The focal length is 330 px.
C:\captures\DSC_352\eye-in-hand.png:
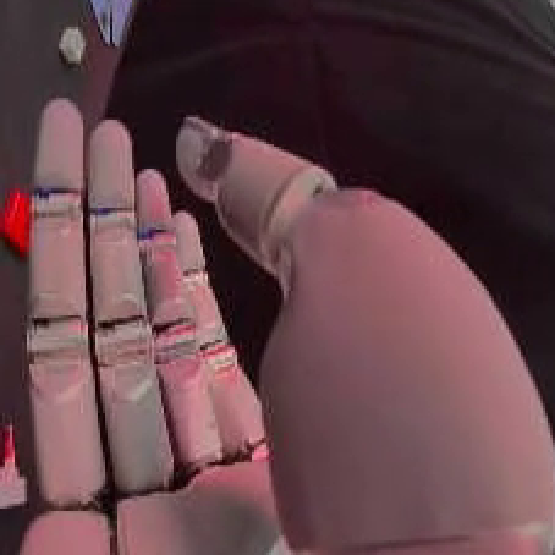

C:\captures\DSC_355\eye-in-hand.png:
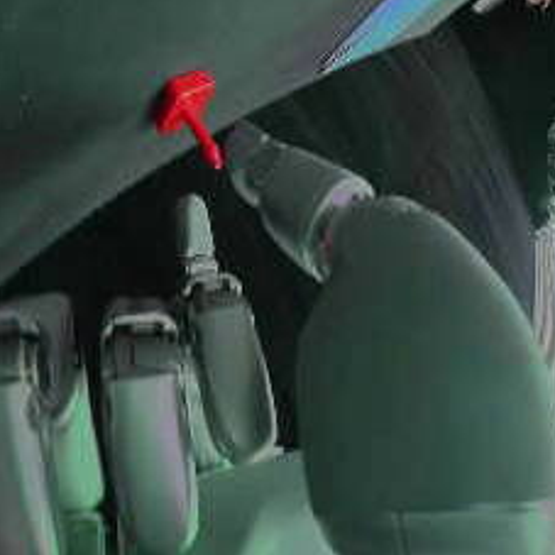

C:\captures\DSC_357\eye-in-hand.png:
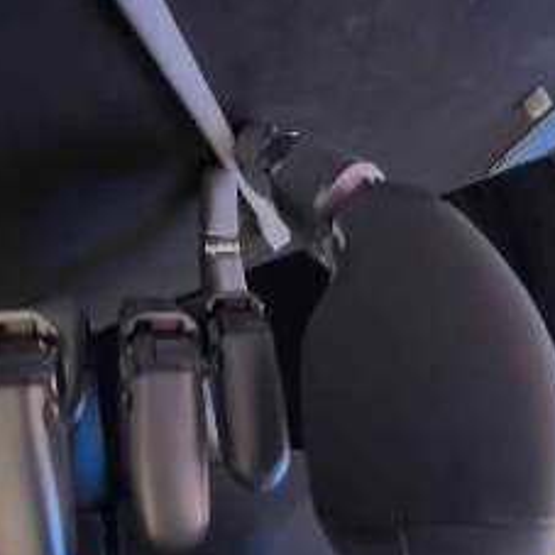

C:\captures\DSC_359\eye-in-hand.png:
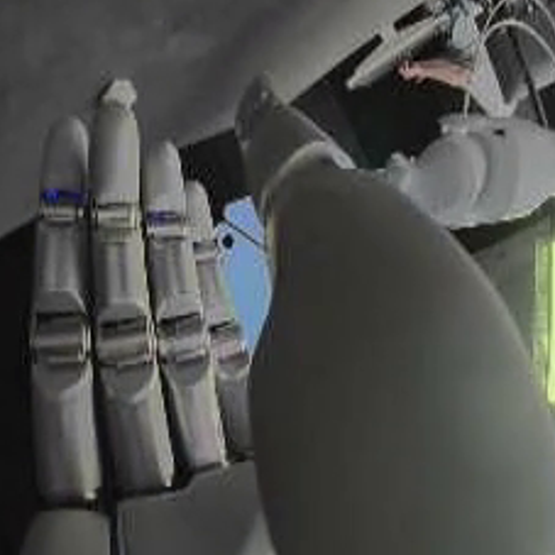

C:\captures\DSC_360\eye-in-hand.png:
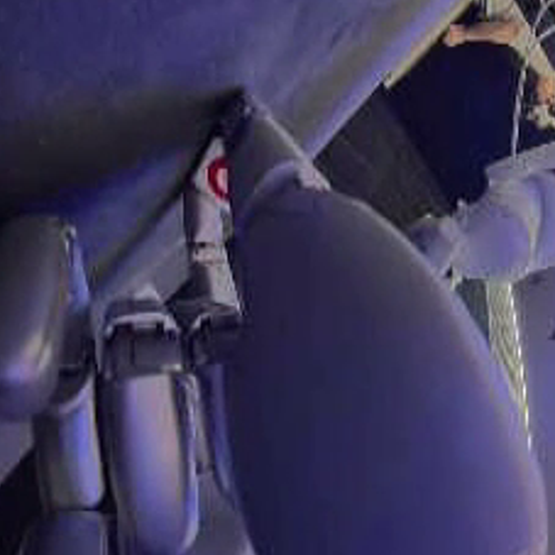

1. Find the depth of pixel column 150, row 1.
4.4 cm
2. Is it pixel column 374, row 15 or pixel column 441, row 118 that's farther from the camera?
Pixel column 441, row 118
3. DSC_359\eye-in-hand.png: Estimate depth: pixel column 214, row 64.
28.3 cm
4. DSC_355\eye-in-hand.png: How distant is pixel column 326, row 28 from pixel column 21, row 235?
21.6 cm
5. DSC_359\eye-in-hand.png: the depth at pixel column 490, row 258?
235.6 cm
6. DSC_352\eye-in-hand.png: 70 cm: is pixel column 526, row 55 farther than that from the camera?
Yes
